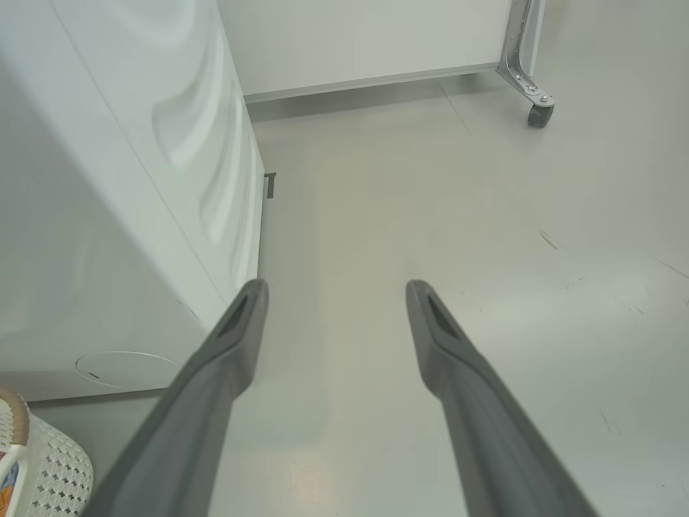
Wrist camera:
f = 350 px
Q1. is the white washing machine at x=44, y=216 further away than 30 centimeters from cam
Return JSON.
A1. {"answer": false}

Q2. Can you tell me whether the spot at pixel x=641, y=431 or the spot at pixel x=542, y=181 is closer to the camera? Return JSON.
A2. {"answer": "spot at pixel x=641, y=431"}

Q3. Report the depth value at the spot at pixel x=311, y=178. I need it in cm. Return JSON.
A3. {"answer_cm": 73.2}

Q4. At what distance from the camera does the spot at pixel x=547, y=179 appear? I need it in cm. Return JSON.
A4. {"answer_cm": 67.7}

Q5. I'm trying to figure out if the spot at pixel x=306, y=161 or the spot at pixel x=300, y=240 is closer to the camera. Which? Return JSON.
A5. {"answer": "spot at pixel x=300, y=240"}

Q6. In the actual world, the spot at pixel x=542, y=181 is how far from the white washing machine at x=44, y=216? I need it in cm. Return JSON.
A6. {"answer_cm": 72.6}

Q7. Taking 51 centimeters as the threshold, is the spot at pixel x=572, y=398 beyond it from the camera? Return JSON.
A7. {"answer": false}

